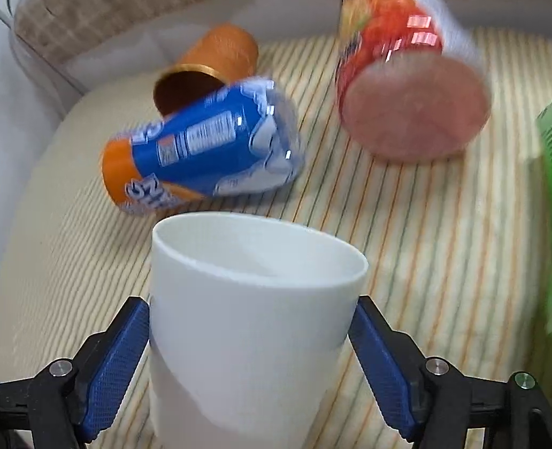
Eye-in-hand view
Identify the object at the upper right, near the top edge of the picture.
It is a red and silver cylindrical container lying on its side.
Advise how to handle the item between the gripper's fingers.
Hold it upright and grip gently.
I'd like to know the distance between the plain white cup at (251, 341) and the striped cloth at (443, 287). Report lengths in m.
About 0.11 meters, straight-line.
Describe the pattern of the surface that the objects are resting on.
Light-coloured with thin stripes.
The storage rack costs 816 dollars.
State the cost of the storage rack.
The storage rack costs 816 dollars.
